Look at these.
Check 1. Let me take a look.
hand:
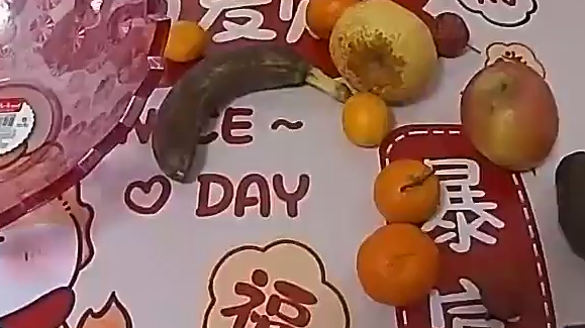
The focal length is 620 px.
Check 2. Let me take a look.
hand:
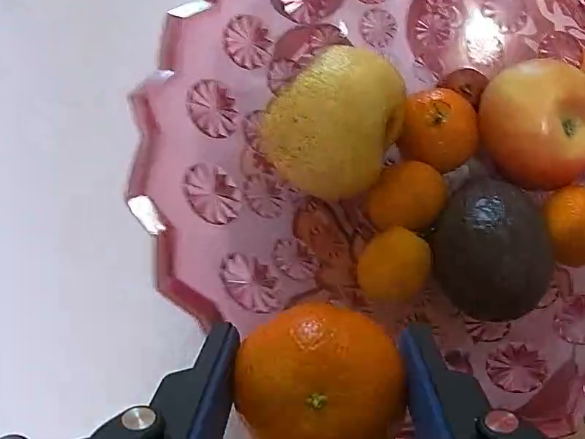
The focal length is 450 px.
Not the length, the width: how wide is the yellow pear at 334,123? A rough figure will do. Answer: approximately 5 centimetres
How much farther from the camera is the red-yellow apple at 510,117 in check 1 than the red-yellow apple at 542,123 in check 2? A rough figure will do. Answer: 18 centimetres
